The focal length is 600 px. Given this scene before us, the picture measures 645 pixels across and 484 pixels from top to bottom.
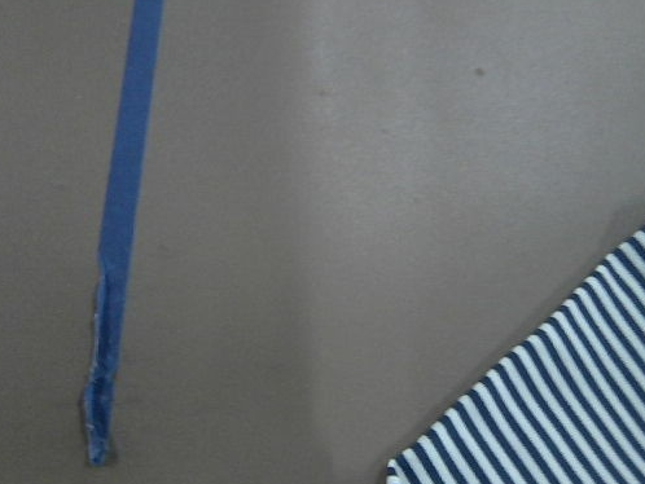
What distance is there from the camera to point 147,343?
186 mm

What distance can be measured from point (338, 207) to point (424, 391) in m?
0.07

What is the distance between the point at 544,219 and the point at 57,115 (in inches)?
6.67

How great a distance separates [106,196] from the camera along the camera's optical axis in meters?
0.20

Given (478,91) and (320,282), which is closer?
(320,282)

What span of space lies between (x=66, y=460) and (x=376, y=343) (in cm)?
9.7

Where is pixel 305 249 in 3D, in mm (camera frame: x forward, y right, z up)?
(200, -6, -2)

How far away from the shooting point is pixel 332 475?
182 mm

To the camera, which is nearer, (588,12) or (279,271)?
(279,271)

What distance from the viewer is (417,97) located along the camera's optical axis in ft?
0.72

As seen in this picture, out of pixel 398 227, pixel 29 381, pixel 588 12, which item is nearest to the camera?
pixel 29 381

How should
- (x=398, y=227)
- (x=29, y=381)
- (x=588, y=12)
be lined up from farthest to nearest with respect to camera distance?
1. (x=588, y=12)
2. (x=398, y=227)
3. (x=29, y=381)

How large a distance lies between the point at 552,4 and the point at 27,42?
19.4cm

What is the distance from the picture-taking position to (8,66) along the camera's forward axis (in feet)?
0.67

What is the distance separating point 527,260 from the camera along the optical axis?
0.686 feet

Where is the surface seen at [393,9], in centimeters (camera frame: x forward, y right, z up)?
(22.8, 2.7, 8.7)

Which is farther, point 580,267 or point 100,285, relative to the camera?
point 580,267

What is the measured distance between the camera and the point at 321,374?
0.19 meters

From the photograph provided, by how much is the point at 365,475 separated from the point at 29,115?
15.7cm

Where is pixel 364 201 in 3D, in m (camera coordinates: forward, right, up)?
(0.207, 0.014, 0.014)

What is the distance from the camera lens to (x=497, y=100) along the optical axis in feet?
0.73

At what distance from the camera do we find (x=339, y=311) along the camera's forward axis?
0.20 meters

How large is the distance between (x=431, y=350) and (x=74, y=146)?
0.438 feet
